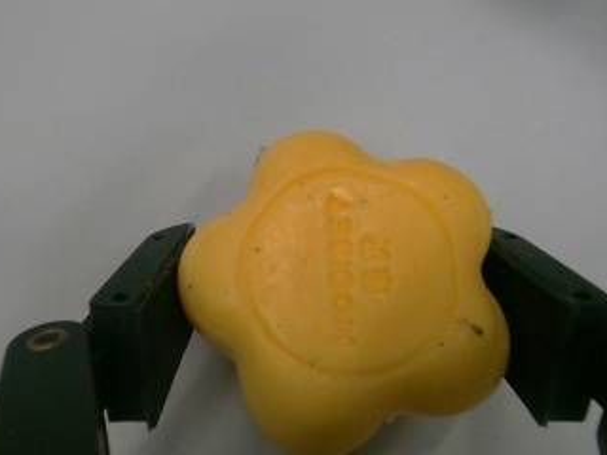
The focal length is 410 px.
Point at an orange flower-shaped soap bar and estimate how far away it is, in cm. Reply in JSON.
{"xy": [332, 291], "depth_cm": 6.3}
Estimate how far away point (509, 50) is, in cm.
14.5
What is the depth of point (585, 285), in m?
0.067
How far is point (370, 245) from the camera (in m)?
0.065
